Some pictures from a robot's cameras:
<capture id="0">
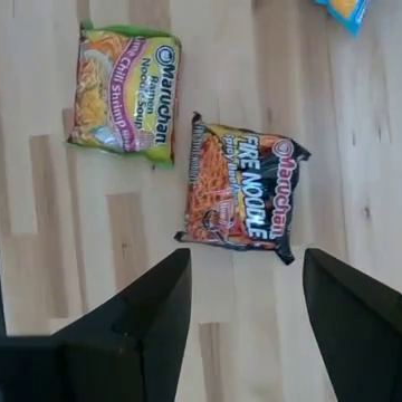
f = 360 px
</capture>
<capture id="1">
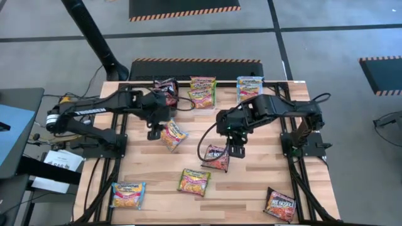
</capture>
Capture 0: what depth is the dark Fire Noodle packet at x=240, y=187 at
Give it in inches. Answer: About 13.4 inches from the camera.
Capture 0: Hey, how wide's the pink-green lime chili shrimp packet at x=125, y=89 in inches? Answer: Maybe 4.1 inches.
